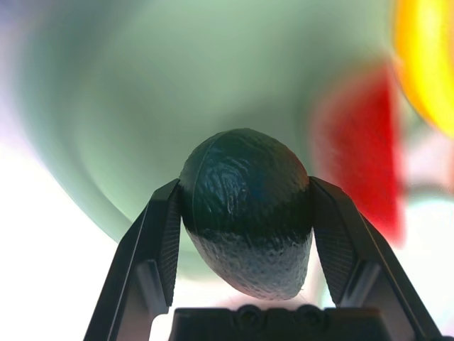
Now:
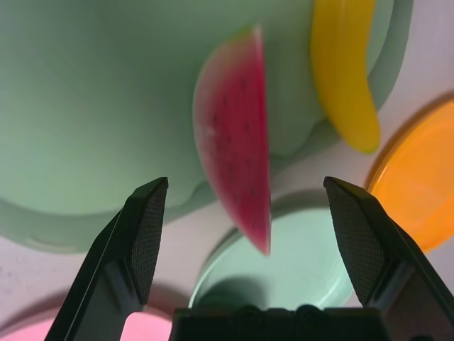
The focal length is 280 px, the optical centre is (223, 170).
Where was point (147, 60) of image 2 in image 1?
[262, 101]
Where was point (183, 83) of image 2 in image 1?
[292, 114]
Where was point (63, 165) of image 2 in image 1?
hidden
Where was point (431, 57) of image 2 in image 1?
out of view
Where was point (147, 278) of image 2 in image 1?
on the gripper
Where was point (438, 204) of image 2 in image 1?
out of view
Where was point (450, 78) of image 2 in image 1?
out of view
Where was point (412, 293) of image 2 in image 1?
on the gripper
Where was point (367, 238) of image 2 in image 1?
on the gripper
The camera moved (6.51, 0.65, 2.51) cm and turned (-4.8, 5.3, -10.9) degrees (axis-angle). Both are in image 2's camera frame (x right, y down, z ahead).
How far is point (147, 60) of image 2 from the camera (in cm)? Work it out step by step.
Match in image 1: (262, 101)
Lens distortion: small
Corrected for the turn = (262, 101) rotated by (4.8, -5.3, 10.9) degrees = (251, 83)
Parallax in x = 251 - 147 = 104 px
Pixels from centre = 251 - 223 = 28 px
Depth = (focal length * move right - pixels from centre * move ahead) / parallax = (280 * 6.51 - 28 * 2.51) / 104 = (1822.8 - 70.28) / 104 = 1752.52 / 104 = 16.9 cm
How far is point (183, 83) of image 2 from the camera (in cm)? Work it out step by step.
Match in image 1: (292, 114)
Lens distortion: small
Corrected for the turn = (292, 114) rotated by (4.8, -5.3, 10.9) degrees = (278, 102)
Parallax in x = 278 - 183 = 95 px
Pixels from centre = 278 - 223 = 55 px
Depth = (focal length * move right - pixels from centre * move ahead) / parallax = (280 * 6.51 - 55 * 2.51) / 95 = (1822.8 - 138.05) / 95 = 1684.75 / 95 = 17.7 cm
